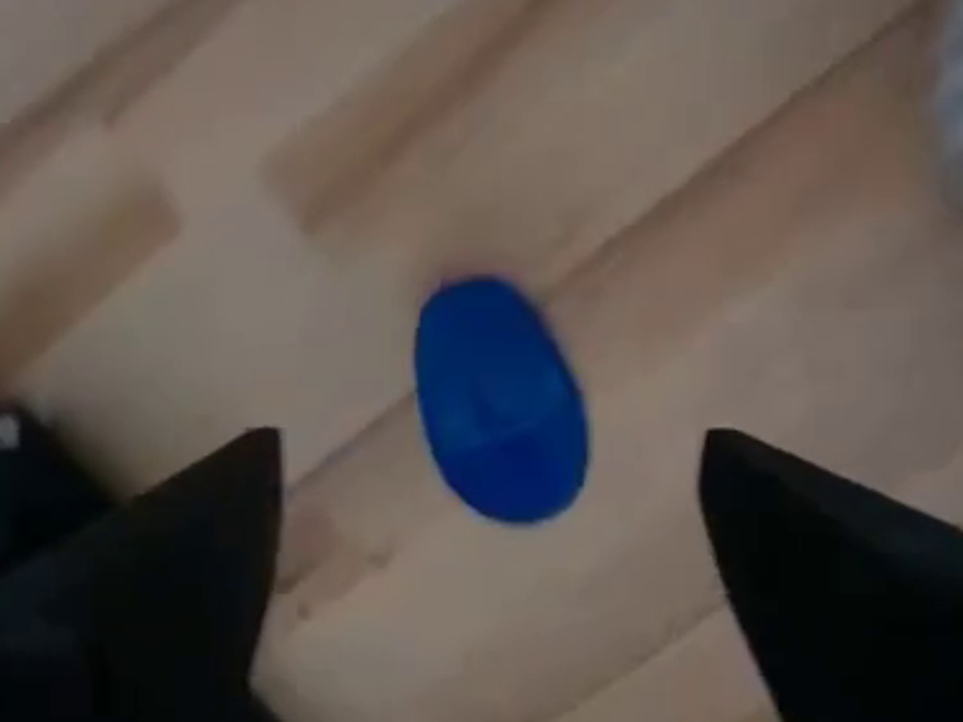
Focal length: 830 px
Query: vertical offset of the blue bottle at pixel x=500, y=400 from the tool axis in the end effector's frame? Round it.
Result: down by 3 cm
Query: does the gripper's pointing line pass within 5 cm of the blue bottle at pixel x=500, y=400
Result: yes
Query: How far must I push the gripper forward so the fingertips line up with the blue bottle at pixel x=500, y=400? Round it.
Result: about 9 cm
